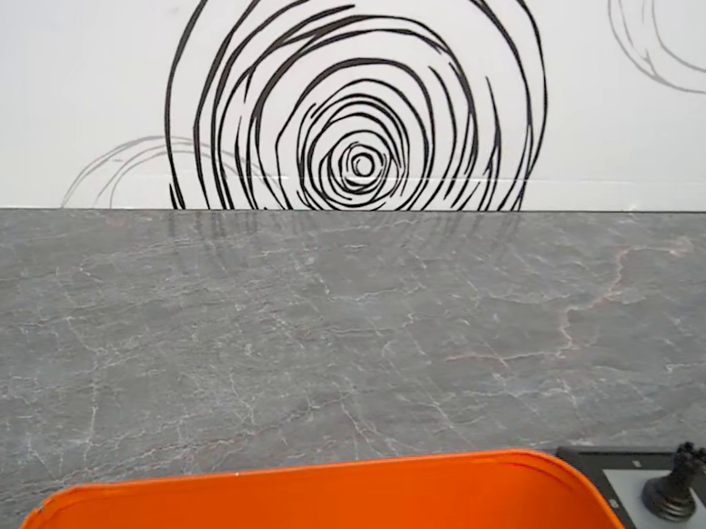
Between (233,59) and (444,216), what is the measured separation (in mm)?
202

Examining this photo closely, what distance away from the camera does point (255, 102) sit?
49.5 centimetres

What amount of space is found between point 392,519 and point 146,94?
375 mm

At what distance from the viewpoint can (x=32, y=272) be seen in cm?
37.3

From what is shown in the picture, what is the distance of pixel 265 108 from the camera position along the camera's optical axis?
0.499 m

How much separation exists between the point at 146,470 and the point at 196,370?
2.66 inches

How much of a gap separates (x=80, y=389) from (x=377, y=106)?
0.327 metres

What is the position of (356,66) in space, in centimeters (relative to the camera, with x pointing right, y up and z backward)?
(-0.3, 14.6, -50.0)

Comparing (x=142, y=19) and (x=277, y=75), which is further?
(x=277, y=75)

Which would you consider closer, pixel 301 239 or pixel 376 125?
pixel 301 239

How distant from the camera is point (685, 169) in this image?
59.2 centimetres

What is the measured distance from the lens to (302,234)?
45.6 centimetres

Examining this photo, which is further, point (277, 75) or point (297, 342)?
point (277, 75)

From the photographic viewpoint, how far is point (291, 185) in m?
0.529

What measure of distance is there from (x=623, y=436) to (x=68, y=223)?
1.230 feet

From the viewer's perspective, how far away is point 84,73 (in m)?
0.458

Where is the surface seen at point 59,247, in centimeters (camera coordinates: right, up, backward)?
(-20.7, 1.1, -40.1)

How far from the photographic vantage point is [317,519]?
213 millimetres

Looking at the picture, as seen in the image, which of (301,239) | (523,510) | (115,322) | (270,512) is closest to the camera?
(270,512)

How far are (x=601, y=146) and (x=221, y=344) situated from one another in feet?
1.269

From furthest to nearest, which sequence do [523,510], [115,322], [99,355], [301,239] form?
[301,239]
[115,322]
[99,355]
[523,510]

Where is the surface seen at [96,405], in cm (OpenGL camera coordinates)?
(-12.9, -6.6, -28.6)

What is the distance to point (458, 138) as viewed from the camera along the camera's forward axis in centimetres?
54.2
